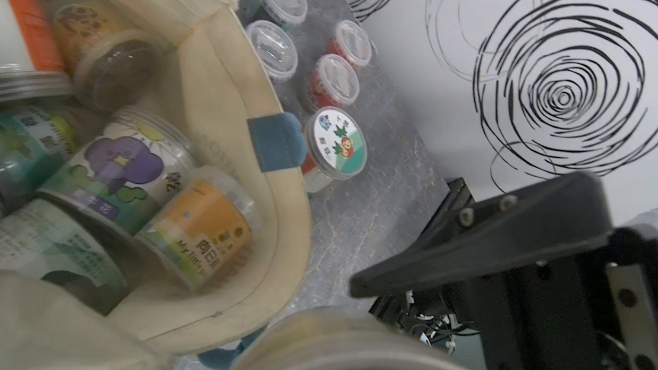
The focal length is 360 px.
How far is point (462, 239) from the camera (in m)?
0.105
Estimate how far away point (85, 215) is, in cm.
23.1
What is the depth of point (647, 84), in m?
0.533
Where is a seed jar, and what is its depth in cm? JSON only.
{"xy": [125, 173], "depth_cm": 25.1}
